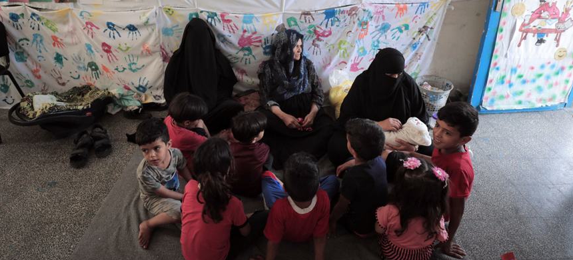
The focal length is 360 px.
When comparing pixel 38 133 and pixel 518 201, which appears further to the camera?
pixel 38 133

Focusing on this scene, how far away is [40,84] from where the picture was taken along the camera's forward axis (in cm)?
325

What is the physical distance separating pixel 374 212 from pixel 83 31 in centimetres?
277

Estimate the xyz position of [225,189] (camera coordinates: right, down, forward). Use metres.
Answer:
(-0.25, 0.24, 1.48)

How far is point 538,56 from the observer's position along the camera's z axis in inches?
130

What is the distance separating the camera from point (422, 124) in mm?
2358

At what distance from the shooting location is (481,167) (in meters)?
2.69

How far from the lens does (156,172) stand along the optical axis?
190 centimetres

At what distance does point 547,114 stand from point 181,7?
137 inches

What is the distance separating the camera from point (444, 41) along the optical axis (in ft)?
11.1

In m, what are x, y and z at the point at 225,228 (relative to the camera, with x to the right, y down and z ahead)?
(-0.27, 0.43, 1.58)

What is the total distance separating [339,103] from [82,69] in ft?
7.68

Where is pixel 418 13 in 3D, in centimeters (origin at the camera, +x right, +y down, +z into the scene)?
(115, -103, 316)

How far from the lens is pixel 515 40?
318 cm

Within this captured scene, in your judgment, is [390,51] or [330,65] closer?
[390,51]

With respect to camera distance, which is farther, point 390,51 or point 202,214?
point 390,51

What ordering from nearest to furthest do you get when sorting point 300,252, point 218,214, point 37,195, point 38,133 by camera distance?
point 218,214 → point 300,252 → point 37,195 → point 38,133

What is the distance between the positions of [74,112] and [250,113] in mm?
1621

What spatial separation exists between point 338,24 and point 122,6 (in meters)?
1.84

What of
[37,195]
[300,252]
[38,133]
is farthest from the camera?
[38,133]

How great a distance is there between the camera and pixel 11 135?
9.31 feet

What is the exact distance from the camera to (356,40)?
318 centimetres

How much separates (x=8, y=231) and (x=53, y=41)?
5.84ft
